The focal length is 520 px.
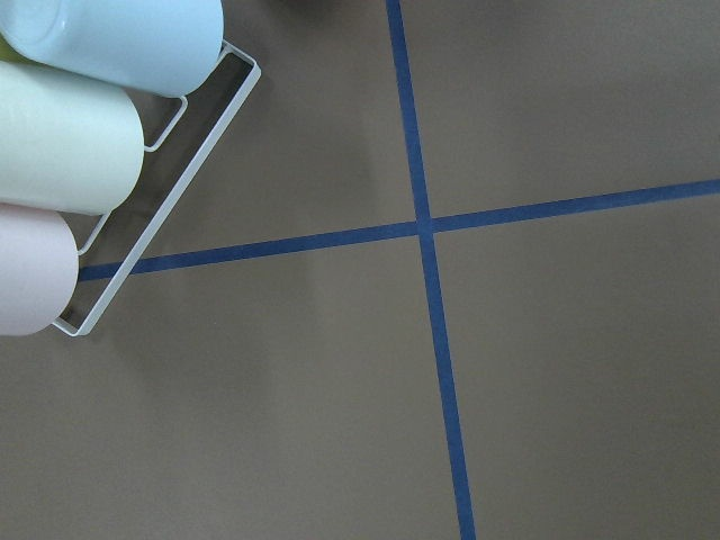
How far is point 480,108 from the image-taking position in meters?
0.359

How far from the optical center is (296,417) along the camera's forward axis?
0.356 meters

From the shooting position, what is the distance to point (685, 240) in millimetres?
346

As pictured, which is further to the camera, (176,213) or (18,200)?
(176,213)

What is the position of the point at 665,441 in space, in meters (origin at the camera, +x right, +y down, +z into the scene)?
(0.199, 0.110, 0.341)

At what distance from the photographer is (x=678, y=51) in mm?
353

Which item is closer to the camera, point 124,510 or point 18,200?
point 18,200

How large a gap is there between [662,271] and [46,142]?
364 mm

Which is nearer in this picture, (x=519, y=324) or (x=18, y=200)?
(x=18, y=200)

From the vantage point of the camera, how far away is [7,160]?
0.227m

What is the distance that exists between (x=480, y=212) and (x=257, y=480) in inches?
9.35

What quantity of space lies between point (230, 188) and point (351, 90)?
0.109 m

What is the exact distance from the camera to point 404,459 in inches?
13.78

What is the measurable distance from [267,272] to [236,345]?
2.14 inches

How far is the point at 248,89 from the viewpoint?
366 mm

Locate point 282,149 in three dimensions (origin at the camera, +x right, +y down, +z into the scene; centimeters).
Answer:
(-5.4, -8.7, 36.5)

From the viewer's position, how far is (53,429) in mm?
365

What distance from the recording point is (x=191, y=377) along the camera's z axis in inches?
14.22

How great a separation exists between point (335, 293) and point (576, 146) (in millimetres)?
191

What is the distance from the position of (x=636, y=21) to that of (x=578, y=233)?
5.95 inches

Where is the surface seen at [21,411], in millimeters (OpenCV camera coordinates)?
(-238, 97, 367)
